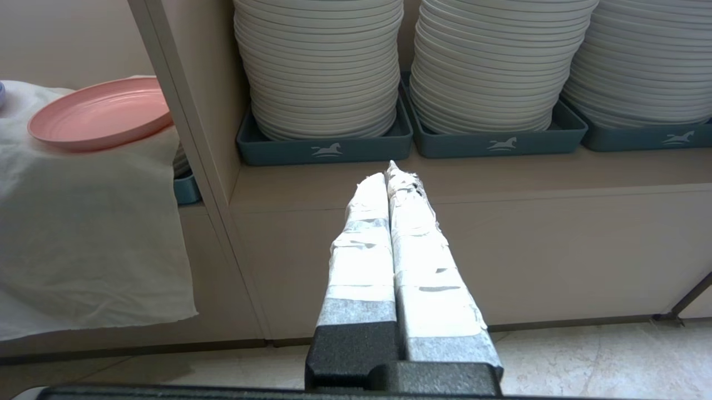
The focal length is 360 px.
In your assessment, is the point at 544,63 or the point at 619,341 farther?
the point at 619,341

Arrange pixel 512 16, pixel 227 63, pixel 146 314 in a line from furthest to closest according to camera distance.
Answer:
pixel 146 314 → pixel 227 63 → pixel 512 16

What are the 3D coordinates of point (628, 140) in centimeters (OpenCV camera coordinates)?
(41.8, -9.4, 53.9)

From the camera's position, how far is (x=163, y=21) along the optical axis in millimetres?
333

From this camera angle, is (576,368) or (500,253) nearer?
(500,253)

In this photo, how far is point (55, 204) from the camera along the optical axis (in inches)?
17.76

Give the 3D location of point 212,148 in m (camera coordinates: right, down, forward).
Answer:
(-0.174, -0.065, 0.433)

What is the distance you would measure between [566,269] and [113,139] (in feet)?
2.322

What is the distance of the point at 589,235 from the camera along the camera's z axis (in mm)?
552

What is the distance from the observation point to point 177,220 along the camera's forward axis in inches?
18.81

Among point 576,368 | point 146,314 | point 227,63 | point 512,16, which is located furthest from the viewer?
point 576,368

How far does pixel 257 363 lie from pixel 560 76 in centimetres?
73.4

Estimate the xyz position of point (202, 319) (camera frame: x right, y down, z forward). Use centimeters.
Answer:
(-28.2, 21.6, 65.4)

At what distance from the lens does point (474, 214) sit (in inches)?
19.99

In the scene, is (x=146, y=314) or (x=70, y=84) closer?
(x=146, y=314)

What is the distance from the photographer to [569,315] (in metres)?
0.712

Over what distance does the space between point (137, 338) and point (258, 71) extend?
57.3 cm

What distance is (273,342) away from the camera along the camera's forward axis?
28.68 inches

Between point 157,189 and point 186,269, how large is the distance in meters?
0.139

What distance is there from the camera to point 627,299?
69.3 cm

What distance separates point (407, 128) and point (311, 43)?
0.622ft

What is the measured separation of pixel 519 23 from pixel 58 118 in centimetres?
63.3

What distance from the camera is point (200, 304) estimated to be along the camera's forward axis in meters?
0.621
